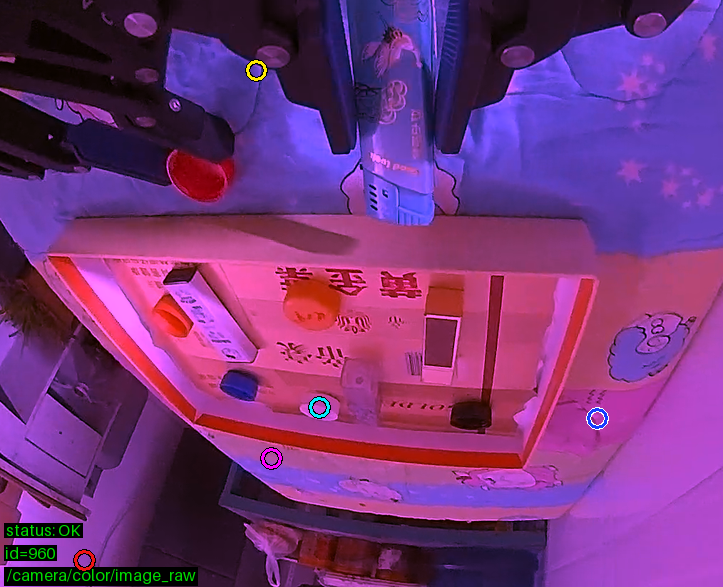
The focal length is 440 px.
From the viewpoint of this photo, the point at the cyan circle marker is 32.6 cm away.
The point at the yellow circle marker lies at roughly 14.2 cm from the camera.
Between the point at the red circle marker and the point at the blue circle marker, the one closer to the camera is the point at the blue circle marker.
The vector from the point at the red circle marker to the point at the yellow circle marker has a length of 243.5 cm.
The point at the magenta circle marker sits 54.2 cm from the camera.
